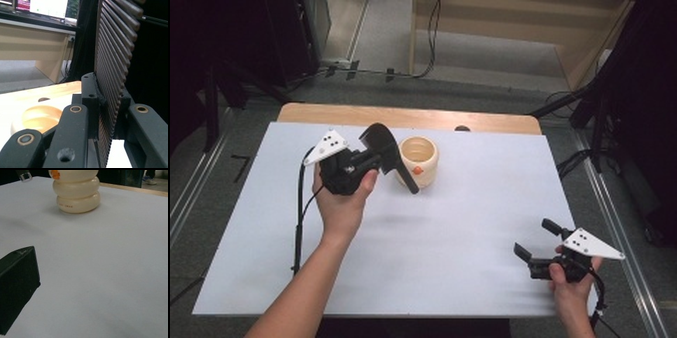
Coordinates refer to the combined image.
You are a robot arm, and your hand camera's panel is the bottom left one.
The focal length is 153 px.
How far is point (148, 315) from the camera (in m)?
0.149
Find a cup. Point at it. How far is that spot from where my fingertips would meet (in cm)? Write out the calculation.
Where the fingertips would meet: pixel (114, 262), depth ≈ 11.2 cm
Cup: pixel (77, 191), depth ≈ 30.5 cm
Forward = object depth - fingertip depth = 30.5 - 11.2 = 19.3 cm
Right of the fingertips ≈ -6.0 cm
Down from the fingertips ≈ -13.2 cm
Distance = √(forward² + right² + down²) = √(19.3² + (-6.0)² + (-13.2)²) = 24.1 cm
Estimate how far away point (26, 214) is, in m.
0.354
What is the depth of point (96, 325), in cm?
14.4
